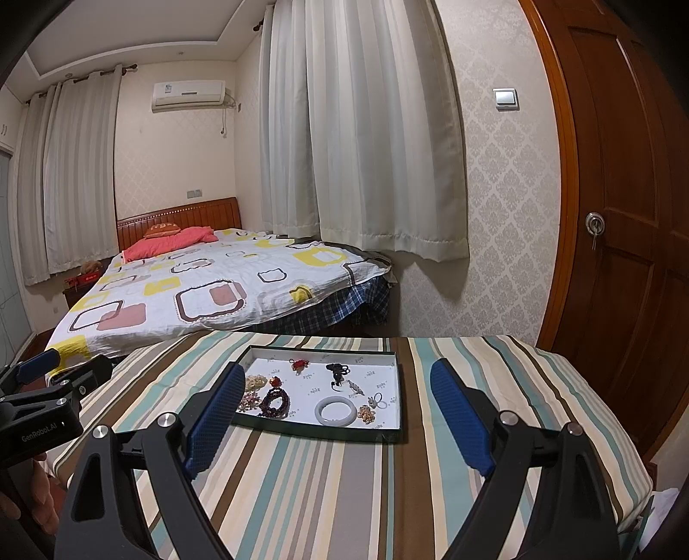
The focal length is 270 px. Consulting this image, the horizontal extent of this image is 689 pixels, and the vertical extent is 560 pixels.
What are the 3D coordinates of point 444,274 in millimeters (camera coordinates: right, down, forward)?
(444, -84, 1017)

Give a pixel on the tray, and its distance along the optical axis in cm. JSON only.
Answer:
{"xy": [390, 436], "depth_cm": 35.1}

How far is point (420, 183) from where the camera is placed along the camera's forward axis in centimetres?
86.1

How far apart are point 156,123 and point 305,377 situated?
3066mm

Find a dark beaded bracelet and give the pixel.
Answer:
[276,403]

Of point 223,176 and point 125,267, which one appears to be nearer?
point 125,267

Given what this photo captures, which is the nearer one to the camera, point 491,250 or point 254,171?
point 491,250

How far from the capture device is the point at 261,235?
2107 mm

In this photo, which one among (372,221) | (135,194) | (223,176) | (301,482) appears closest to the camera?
(301,482)

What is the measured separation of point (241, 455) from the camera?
33.6 centimetres

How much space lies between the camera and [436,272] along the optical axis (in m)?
1.05

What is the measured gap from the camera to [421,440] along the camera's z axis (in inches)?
13.98

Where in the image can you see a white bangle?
[336,412]

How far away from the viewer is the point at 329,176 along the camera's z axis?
4.158ft

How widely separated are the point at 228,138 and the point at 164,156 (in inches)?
30.53

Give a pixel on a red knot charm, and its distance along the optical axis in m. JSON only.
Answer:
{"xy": [298, 364], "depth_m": 0.553}

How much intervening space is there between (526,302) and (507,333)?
14.7 centimetres

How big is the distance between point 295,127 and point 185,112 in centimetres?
191.4

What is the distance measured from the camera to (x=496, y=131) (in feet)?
2.14

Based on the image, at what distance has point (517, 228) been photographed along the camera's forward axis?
0.72m

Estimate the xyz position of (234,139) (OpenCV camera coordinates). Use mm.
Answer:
(-1162, -1782, 2485)
